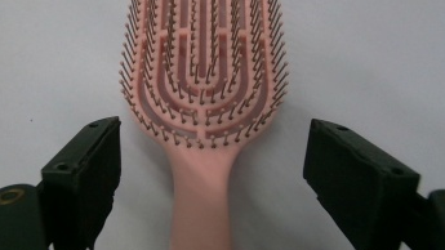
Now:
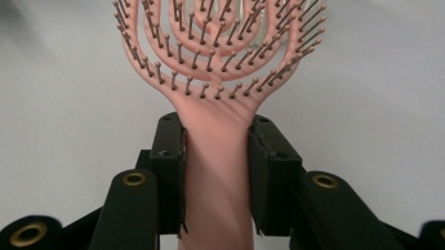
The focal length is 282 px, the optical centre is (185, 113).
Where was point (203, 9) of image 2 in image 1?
moved
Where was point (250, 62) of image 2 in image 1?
moved
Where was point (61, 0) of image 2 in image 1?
out of view
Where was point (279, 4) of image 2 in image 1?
moved
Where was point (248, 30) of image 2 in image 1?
moved
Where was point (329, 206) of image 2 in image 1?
on the gripper
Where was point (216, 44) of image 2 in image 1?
moved
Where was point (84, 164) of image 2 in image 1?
out of view
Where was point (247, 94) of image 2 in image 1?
moved
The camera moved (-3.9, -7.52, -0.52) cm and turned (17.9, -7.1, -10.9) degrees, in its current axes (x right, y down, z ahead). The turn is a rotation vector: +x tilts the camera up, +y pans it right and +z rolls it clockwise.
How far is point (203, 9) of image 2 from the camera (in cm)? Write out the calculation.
Same point in image 1: it moved, so can't triangulate
Depth ≈ 8.2 cm
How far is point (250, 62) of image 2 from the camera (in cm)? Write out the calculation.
Same point in image 1: it moved, so can't triangulate
Depth ≈ 8.3 cm
